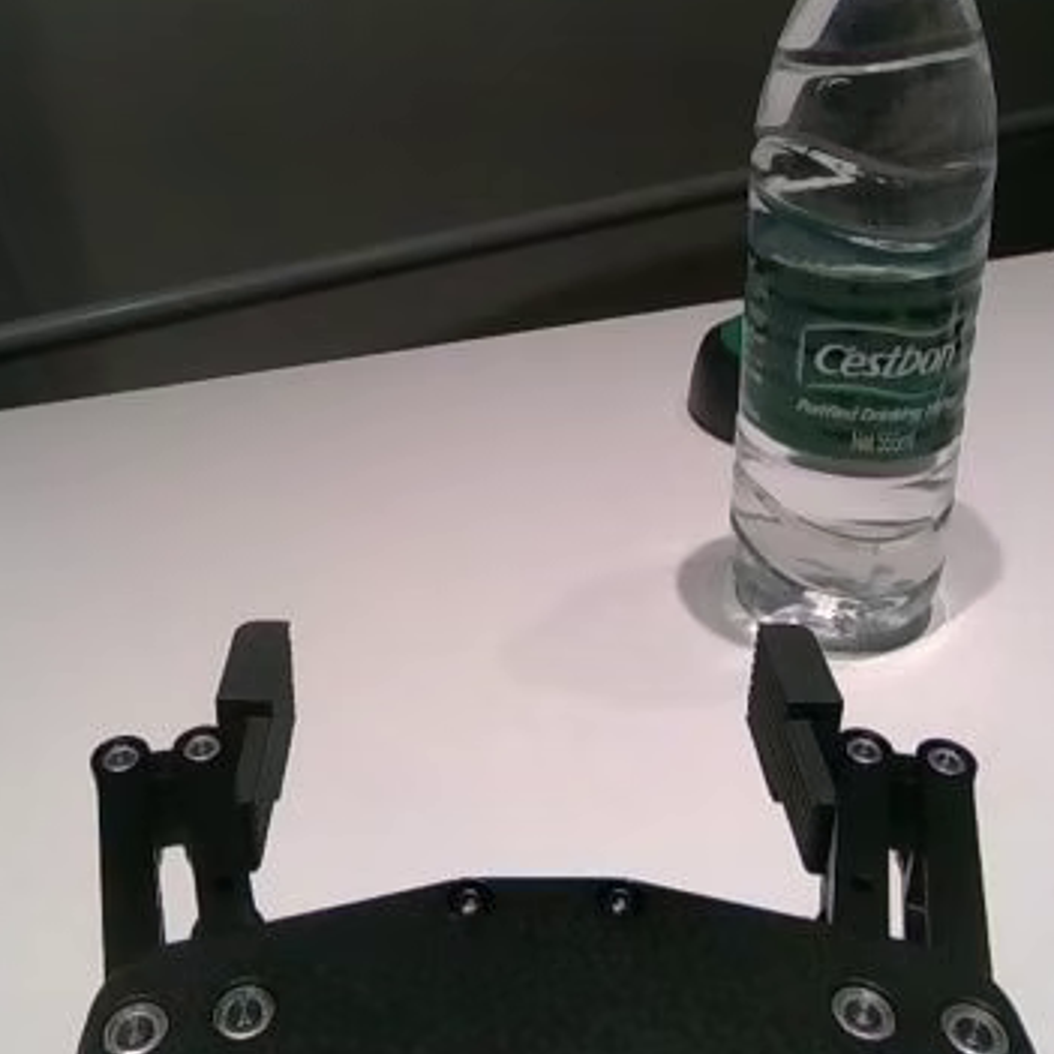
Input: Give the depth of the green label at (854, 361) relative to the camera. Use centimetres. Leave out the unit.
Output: 31.6
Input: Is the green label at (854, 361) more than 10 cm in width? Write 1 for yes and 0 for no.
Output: 0
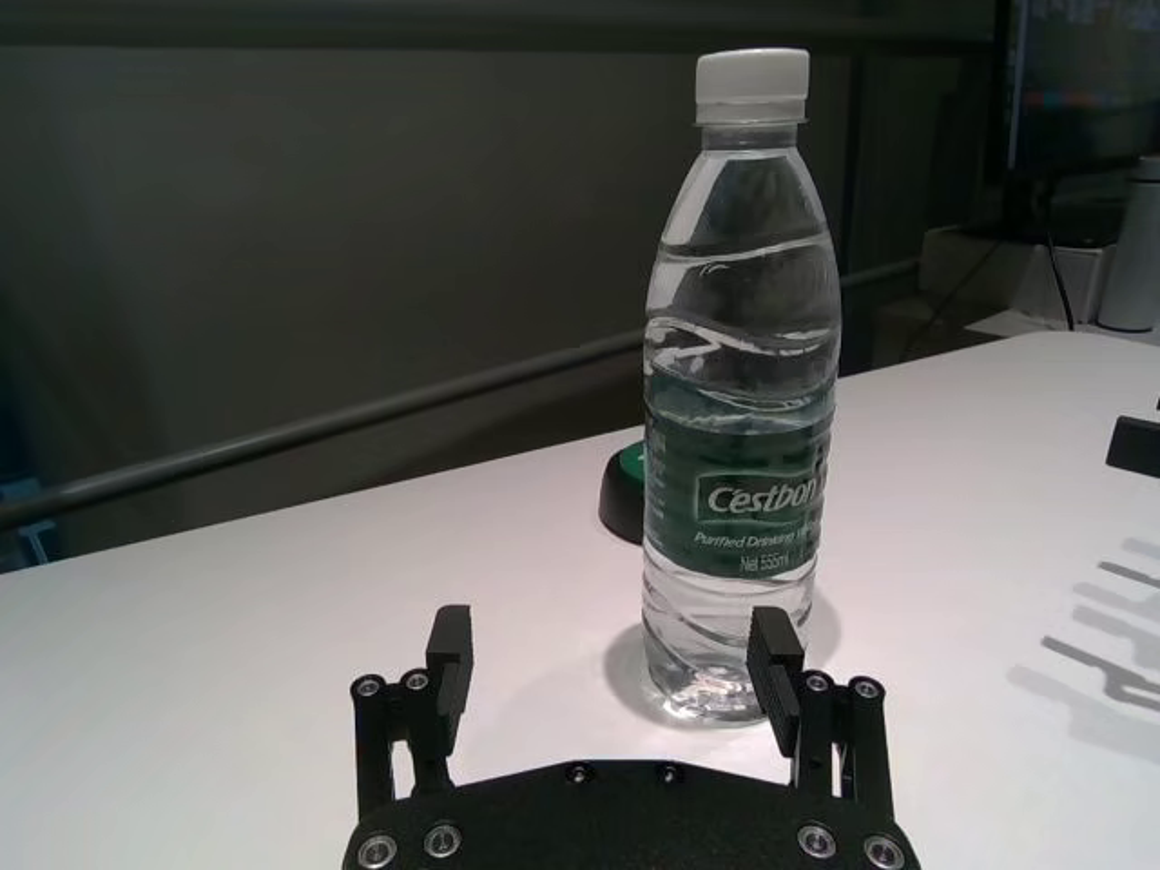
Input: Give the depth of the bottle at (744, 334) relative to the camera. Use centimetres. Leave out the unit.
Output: 21.2
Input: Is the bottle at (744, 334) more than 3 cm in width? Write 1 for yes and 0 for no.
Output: 1
